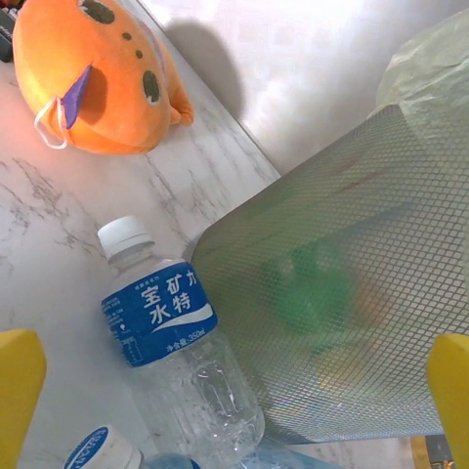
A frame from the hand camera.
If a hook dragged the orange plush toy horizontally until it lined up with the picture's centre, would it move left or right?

right

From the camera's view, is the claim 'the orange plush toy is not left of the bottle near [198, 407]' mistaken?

yes

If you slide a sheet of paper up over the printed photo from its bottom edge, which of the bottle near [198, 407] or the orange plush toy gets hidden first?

the bottle

